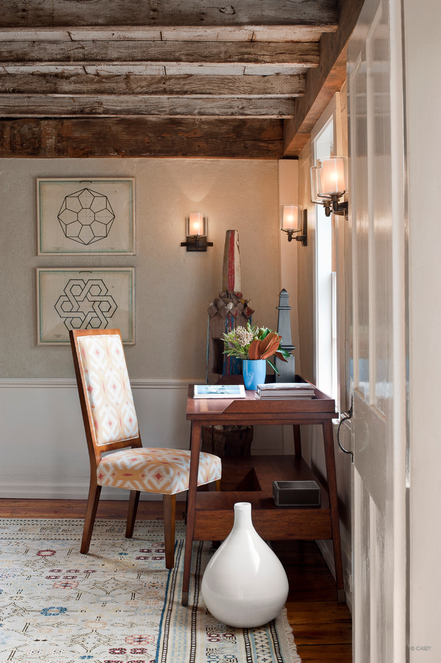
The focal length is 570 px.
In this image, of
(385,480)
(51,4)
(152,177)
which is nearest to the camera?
(385,480)

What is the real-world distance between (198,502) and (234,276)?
1.53 m

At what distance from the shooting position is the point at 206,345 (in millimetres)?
3707

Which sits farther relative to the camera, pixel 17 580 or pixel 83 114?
pixel 83 114

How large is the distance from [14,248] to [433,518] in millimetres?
3350

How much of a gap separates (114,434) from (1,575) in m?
0.84

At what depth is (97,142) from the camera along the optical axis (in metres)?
3.67

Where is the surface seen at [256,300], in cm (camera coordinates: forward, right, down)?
(379, 24, -21)

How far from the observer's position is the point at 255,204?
3766 mm

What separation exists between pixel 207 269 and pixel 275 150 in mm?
887

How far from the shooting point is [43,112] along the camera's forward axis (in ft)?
11.1

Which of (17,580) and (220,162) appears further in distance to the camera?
(220,162)

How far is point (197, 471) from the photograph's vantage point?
241cm

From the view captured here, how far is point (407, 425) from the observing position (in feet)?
3.40

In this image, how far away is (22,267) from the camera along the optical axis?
12.4 feet

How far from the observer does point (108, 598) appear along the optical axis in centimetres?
242

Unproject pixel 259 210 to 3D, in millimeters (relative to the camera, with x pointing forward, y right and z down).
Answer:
(3766, 254, -797)

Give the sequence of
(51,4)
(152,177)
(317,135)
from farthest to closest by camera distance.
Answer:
(152,177)
(317,135)
(51,4)

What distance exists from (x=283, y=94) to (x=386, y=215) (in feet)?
7.09

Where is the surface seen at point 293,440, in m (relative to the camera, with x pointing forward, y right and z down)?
(3.80, 0.48, 0.73)

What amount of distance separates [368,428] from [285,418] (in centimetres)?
107

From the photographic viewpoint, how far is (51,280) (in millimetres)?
3760

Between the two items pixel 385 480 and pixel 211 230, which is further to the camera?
pixel 211 230
